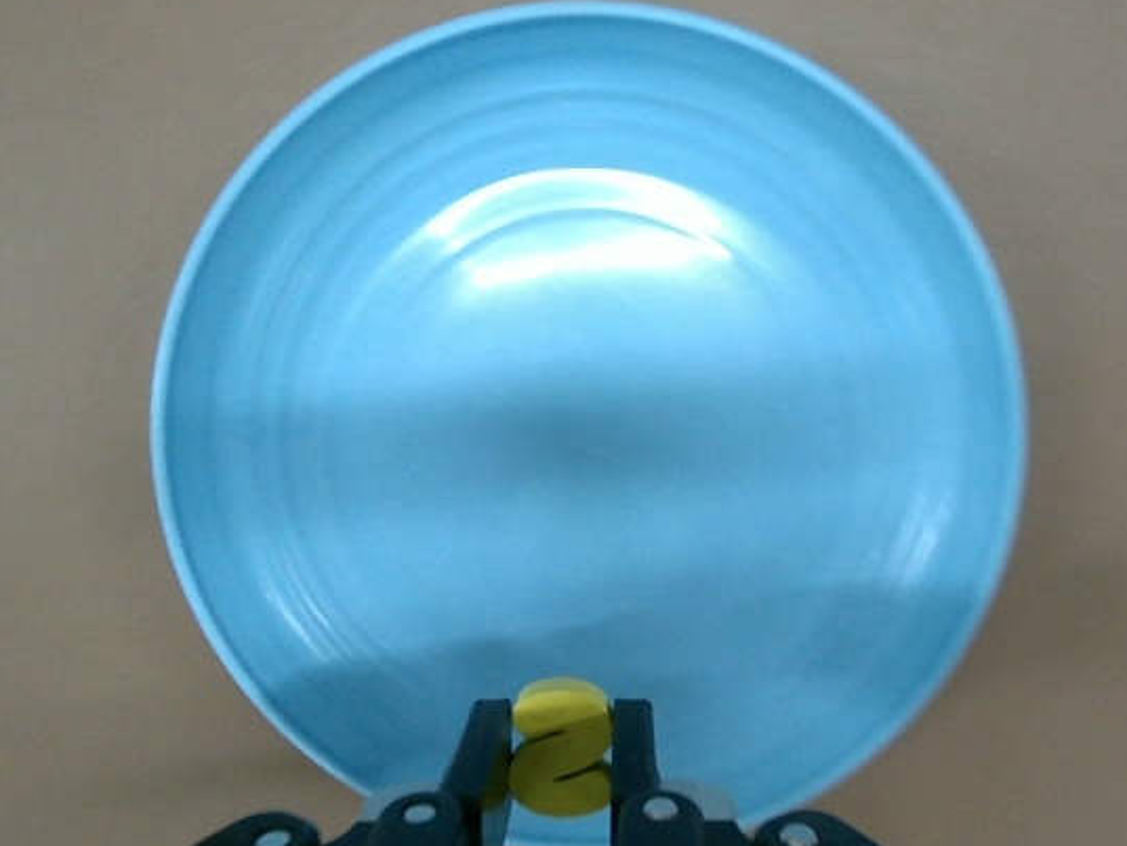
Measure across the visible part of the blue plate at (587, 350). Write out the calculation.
Real span: about 19.4 cm
Edge pixels: (155, 371), (1023, 438)
Span in the image = sqrt((1023 - 155)^2 + (438 - 371)^2) = 871 px
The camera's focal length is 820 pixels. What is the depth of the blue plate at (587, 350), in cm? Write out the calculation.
Depth = focal length * real span / span in the image = 820 * 19.4 / 871 = 18.3 cm
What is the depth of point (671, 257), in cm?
19.5
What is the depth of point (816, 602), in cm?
20.8
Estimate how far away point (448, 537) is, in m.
0.21
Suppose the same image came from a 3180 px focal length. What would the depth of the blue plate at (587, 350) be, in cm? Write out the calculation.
Depth = focal length * real span / span in the image = 3180 * 19.4 / 871 = 70.8 cm
